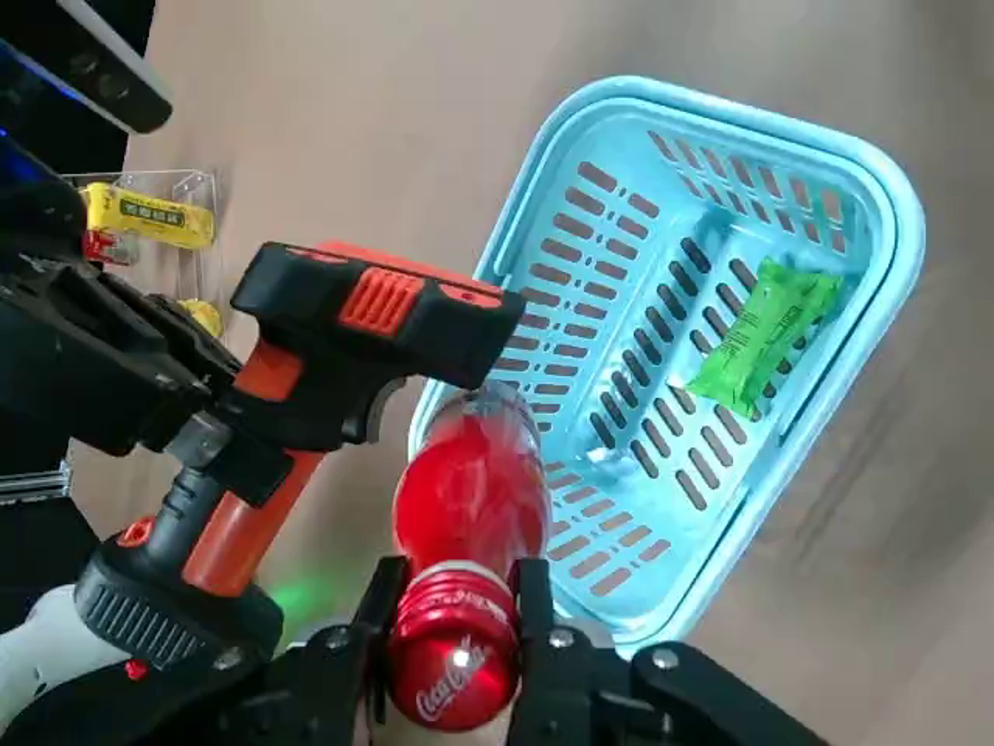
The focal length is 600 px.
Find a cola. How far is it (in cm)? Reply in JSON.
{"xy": [469, 490], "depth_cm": 16.6}
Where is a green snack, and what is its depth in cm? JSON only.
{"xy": [761, 333], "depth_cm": 44.0}
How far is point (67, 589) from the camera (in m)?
0.742
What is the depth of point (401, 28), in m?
0.717
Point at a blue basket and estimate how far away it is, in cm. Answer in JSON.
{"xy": [870, 173], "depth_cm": 28.5}
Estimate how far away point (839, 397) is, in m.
0.297
